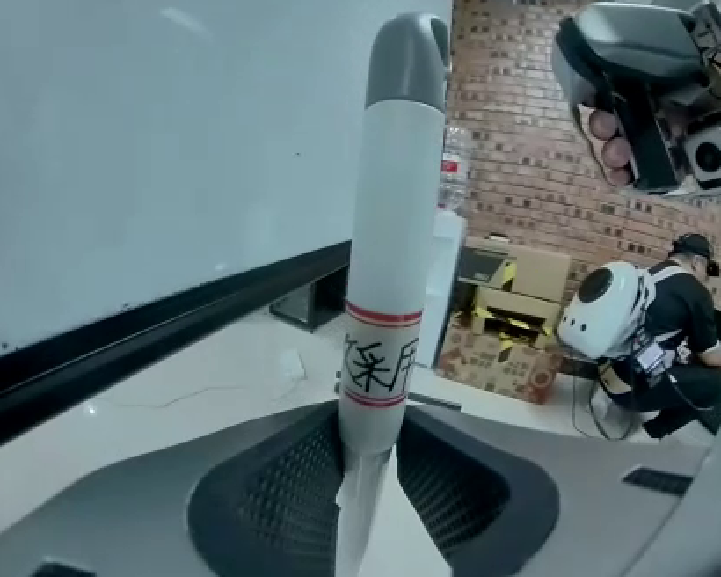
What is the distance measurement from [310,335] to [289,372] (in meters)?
0.380

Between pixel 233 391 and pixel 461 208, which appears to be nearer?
pixel 233 391

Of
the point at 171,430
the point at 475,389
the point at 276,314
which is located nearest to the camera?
the point at 171,430

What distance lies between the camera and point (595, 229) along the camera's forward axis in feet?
3.830

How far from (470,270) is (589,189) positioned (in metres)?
0.868

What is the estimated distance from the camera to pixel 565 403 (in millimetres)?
1158

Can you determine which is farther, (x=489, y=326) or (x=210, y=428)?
(x=489, y=326)

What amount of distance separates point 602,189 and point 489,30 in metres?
1.164

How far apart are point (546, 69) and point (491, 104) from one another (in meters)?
0.405

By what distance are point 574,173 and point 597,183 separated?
14.7 centimetres

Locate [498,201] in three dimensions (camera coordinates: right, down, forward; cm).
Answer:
(79.9, -49.4, 136.9)

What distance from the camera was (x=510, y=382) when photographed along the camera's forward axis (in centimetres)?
120.4

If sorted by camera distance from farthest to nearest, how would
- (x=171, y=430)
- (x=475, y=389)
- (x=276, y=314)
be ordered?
(x=276, y=314), (x=475, y=389), (x=171, y=430)

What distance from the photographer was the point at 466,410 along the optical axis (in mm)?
1138

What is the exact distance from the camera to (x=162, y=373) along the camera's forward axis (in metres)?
1.074

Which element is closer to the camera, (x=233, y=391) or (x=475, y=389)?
(x=233, y=391)

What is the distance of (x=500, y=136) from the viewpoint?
4.135 ft

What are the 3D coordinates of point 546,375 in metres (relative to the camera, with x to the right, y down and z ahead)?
(0.898, 0.444, 1.118)

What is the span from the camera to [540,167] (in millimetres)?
1216

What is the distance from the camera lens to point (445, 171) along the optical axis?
116.8 cm

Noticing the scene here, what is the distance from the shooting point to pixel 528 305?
109.7cm

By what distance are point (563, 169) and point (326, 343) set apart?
1.699 meters

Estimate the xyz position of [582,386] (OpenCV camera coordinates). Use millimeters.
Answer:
(1335, 624, 1291)
